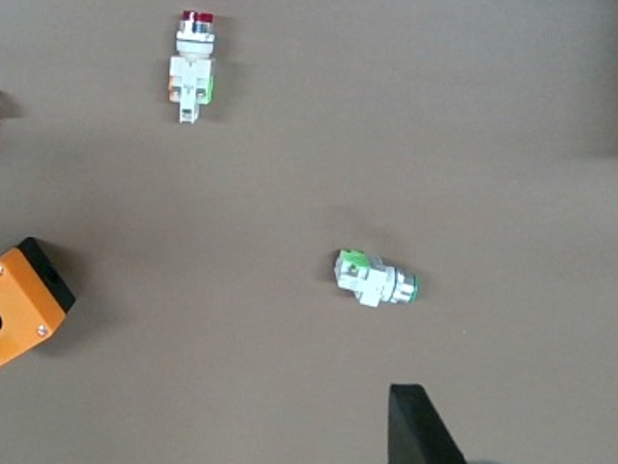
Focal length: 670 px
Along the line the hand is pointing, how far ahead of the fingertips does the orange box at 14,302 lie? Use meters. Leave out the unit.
0.344
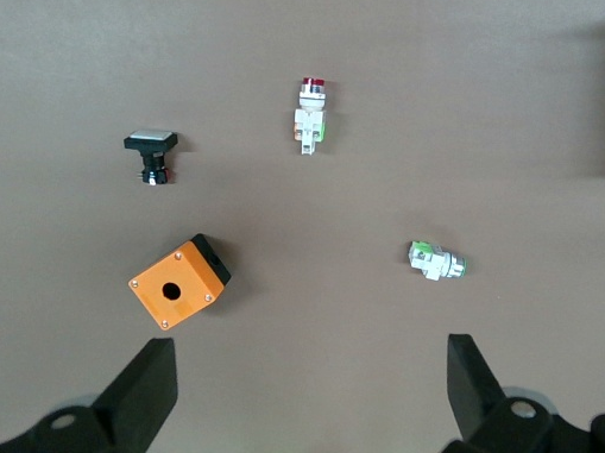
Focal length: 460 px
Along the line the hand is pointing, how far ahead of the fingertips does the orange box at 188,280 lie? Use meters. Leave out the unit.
0.345
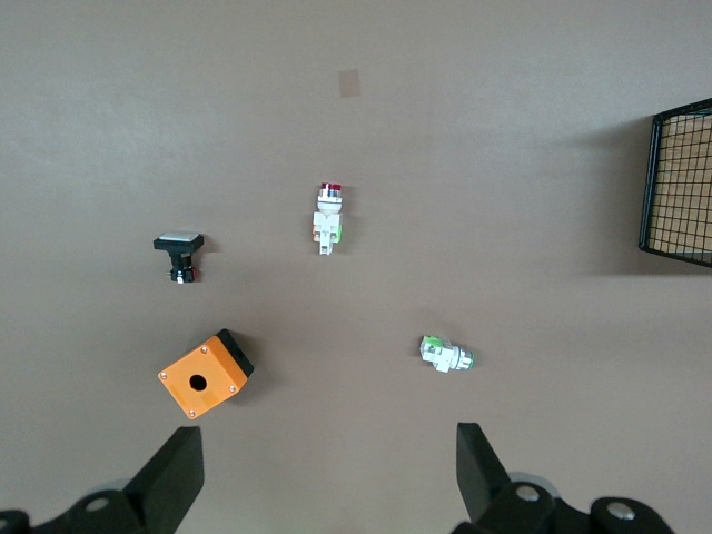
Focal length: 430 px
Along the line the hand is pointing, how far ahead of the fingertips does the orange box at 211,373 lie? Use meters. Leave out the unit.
0.345
